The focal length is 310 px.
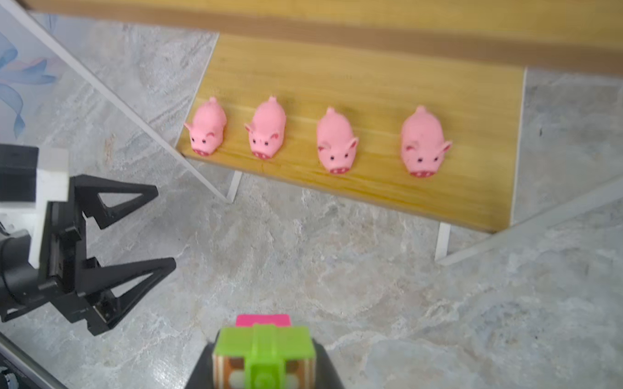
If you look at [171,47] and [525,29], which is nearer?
[525,29]

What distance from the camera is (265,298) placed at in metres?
0.405

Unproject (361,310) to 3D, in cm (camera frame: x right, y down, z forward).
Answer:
(5.7, 13.4, 39.8)

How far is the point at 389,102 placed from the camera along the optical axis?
28.9cm

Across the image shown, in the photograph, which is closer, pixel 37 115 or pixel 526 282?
pixel 526 282

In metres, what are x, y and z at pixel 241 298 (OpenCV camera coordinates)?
(-0.096, 0.130, 0.406)

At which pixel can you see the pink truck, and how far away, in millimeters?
(265, 386), 66 millimeters

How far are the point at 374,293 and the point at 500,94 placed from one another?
0.789 ft

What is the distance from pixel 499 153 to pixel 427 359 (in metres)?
0.235

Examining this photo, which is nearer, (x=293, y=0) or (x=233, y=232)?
(x=293, y=0)

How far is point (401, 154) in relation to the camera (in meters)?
0.263

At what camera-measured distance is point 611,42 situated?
98 mm

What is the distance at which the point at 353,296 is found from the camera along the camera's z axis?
40.3cm

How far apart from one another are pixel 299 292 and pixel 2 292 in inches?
11.91

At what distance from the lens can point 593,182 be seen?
1.410 ft

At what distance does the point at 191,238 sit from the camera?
1.417 feet

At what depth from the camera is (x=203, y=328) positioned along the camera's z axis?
0.397 meters

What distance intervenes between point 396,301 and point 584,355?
18.6 cm
